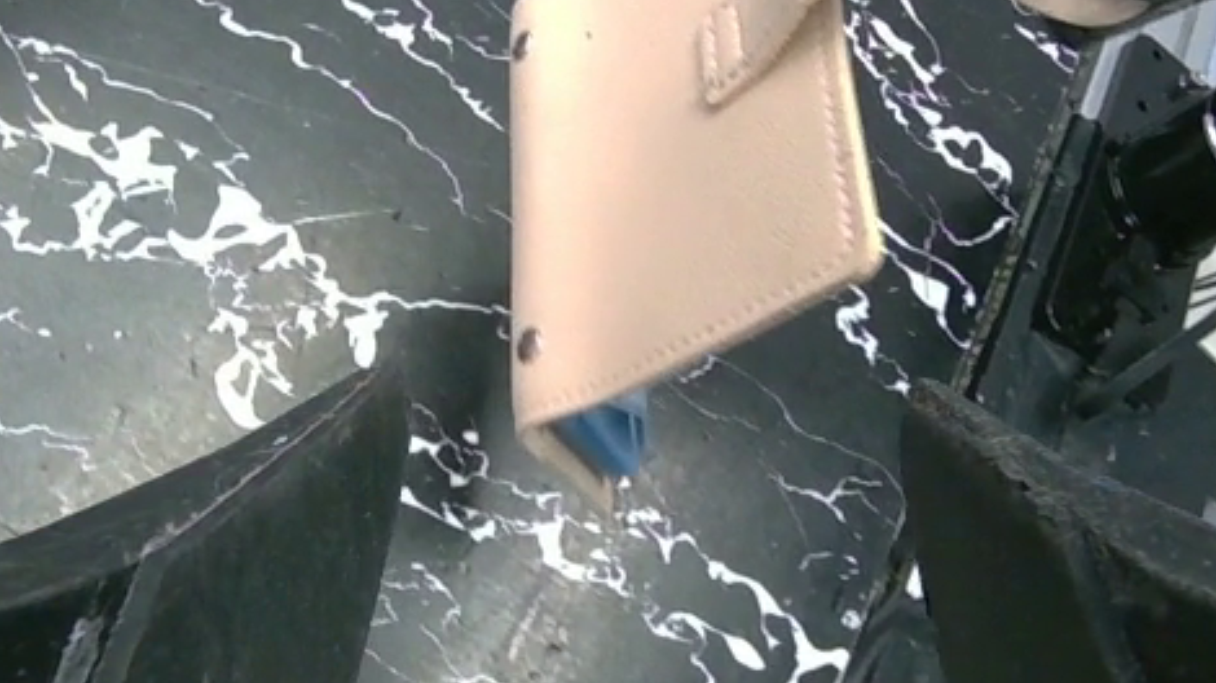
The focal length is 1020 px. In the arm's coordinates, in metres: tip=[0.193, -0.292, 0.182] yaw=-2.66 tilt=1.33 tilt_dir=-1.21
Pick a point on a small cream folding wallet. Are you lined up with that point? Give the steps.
Small cream folding wallet: at (694, 197)
Where the gripper would land if it went straight down: (407, 564)
Gap right in the picture ≈ 0.004 m
Gap up in the picture ≈ 0.031 m
Picture right, in the arm's axes = (cos(yaw), sin(yaw)) = (cos(-2.66), sin(-2.66)) = (-0.886, -0.463)
Picture up, in the arm's axes = (-sin(yaw), cos(yaw)) = (0.463, -0.886)
Move = gap right × picture right + gap up × picture up = 0.004 × (-0.886, -0.463) + 0.031 × (0.463, -0.886) = (0.011, -0.029) m
Target = tip + move = (0.193, -0.292) + (0.011, -0.029) = (0.204, -0.321) m
Length of the move = √(0.011² + (-0.029)²) = 0.031 m
Lined up (within 0.02 m)? 0.031 ≥ 0.02, so no
